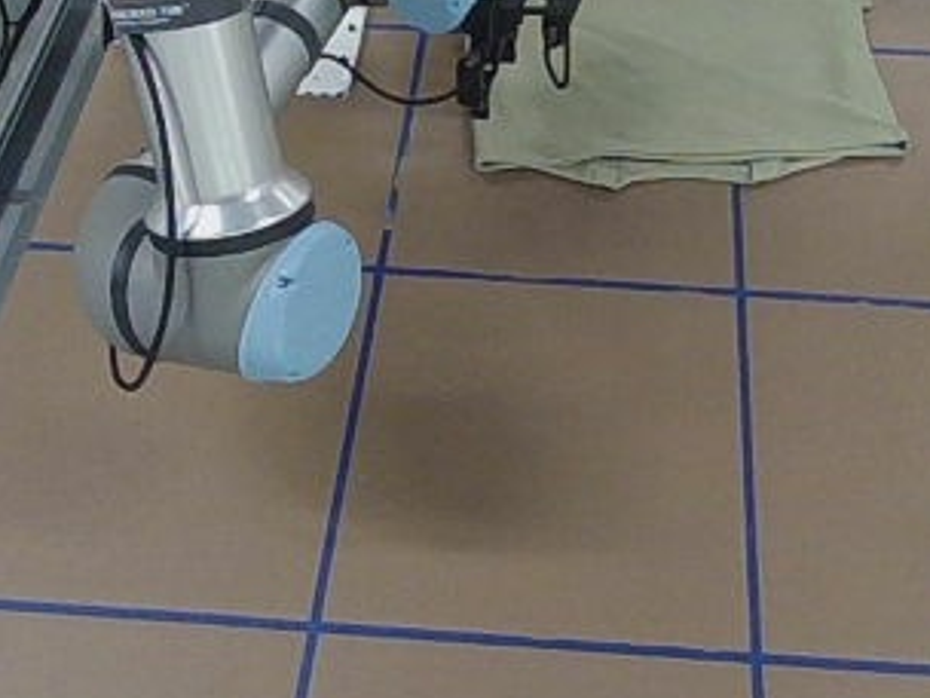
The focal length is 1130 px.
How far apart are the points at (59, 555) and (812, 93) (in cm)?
100.0
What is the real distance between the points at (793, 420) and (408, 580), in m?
0.417
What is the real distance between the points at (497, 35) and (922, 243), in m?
0.531
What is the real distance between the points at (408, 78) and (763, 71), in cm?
44.8
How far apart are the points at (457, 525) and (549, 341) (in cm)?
22.8
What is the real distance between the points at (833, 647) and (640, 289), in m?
0.424
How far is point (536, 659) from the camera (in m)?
1.004
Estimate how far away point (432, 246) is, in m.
1.271
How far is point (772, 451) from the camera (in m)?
1.127
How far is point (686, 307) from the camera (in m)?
1.229
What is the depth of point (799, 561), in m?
1.059
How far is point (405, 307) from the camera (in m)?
1.225
